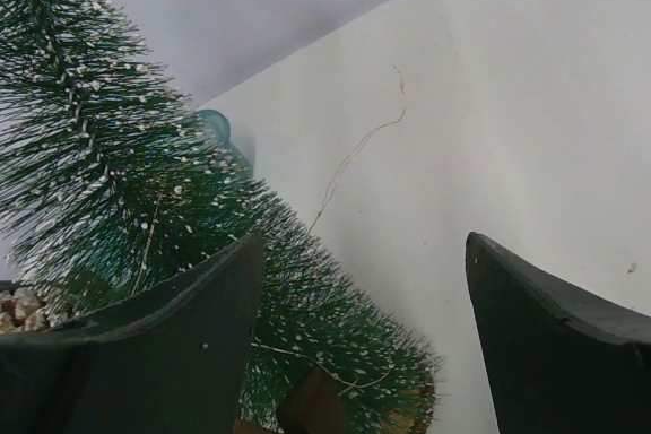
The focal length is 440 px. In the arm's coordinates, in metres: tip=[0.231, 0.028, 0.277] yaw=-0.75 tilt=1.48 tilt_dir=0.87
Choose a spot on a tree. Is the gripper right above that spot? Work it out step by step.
Tree: at (119, 196)
Going straight down, the gripper lands at: (532, 376)
Error right in the picture ~ -0.063 m
Error up in the picture ~ 0.011 m
Picture right, in the arm's axes = (cos(yaw), sin(yaw)) = (cos(-0.75), sin(-0.75)) = (0.732, -0.682)
Picture up, in the arm's axes = (-sin(yaw), cos(yaw)) = (0.682, 0.732)
Move = error right * picture right + error up * picture up = -0.063 * (0.732, -0.682) + 0.011 * (0.682, 0.732) = (-0.039, 0.051) m
New position = tip + move = (0.231, 0.028) + (-0.039, 0.051) = (0.192, 0.079) m
Length of the move = sqrt((-0.039)**2 + 0.051**2) = 0.064 m
Lined up (within 0.02 m)? 0.064 >= 0.02, so no
